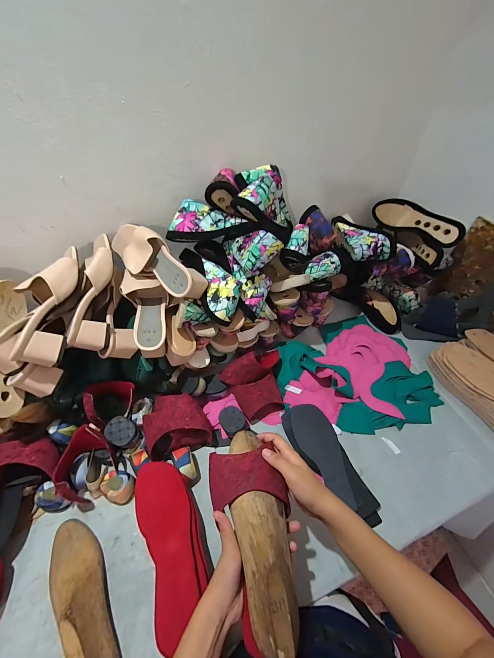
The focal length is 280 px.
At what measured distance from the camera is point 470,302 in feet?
2.360

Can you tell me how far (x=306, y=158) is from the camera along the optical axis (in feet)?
2.325

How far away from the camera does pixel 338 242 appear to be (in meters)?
0.747

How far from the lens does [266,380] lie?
61.8cm

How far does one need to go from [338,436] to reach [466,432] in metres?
0.279

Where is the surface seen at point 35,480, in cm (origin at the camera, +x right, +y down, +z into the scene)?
(-39.8, 28.6, 52.1)

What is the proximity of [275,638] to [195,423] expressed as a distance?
1.049 ft

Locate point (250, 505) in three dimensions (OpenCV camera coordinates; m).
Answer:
(0.005, 0.225, 0.352)

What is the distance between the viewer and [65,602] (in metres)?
0.391

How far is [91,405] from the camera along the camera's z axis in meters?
0.529

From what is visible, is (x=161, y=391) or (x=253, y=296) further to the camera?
(x=161, y=391)

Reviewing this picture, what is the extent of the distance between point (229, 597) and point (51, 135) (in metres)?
0.712

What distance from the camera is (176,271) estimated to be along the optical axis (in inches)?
20.34

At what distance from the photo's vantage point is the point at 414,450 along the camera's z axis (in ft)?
1.878

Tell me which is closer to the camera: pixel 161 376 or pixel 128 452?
pixel 128 452

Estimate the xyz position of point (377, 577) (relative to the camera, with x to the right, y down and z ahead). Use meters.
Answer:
(0.155, 0.296, 0.328)

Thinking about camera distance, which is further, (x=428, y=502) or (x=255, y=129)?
(x=255, y=129)

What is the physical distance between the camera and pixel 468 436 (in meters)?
0.594

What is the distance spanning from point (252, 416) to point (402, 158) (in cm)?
87.9

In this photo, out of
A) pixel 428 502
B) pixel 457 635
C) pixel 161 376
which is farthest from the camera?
pixel 161 376

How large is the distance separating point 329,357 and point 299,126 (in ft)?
1.906

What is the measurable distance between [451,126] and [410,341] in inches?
21.60

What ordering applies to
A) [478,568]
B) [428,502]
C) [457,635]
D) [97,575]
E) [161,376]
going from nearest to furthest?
[457,635], [97,575], [428,502], [161,376], [478,568]
